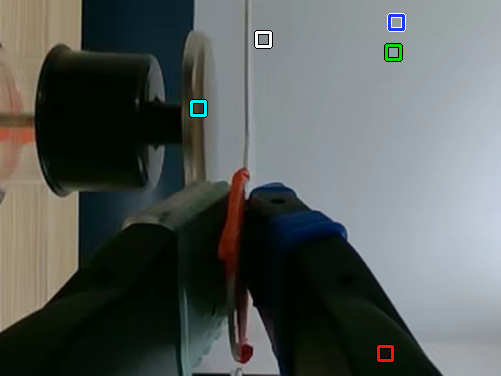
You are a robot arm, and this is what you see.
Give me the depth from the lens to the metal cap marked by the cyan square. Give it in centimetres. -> 16.6 cm
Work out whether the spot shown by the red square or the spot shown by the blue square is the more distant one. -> the spot shown by the blue square
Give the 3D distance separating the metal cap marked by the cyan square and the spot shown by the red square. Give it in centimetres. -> 10.6 cm
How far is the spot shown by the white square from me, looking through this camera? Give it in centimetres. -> 117.3 cm
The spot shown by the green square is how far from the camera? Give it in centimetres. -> 117.4 cm
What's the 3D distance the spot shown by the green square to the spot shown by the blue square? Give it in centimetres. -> 7.7 cm
